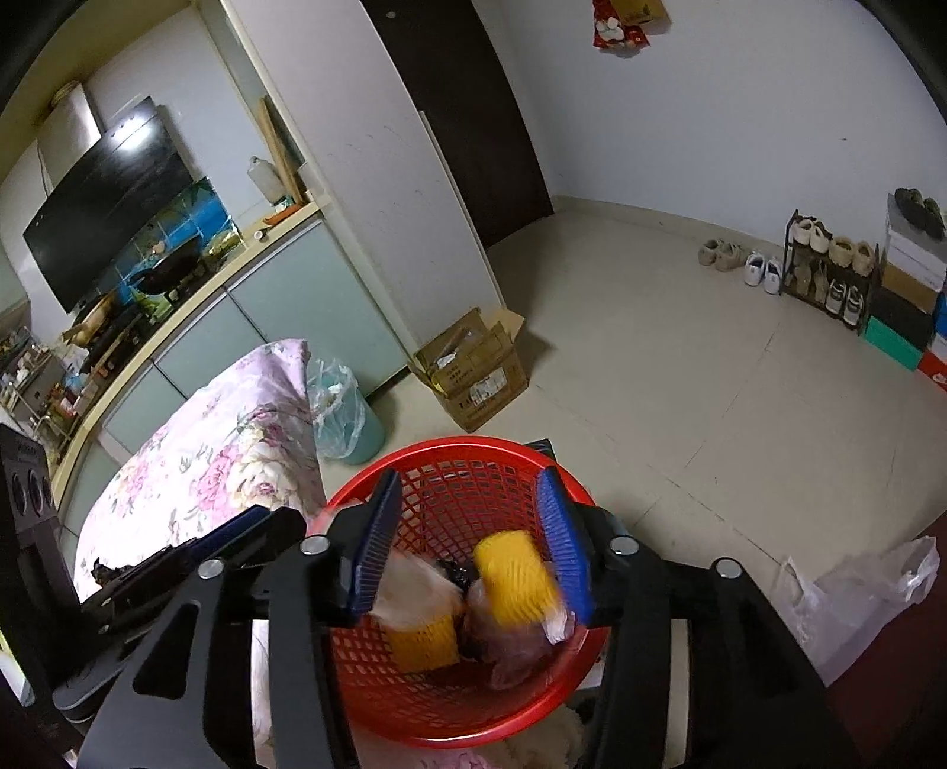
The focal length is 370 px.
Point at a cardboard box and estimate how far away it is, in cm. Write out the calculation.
Pixel: (472, 367)
Edge pixels: (438, 398), (521, 327)
Apparent size = sqrt((521 - 438)**2 + (398 - 327)**2) = 109 px
Real size ~ 31.8 cm
Depth = focal length * real size / apparent size = 370 * 31.8 / 109 = 107.9 cm
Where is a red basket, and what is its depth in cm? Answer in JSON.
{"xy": [468, 490], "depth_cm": 27.2}
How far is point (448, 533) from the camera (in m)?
0.299
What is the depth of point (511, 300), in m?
1.561
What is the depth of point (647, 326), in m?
1.164
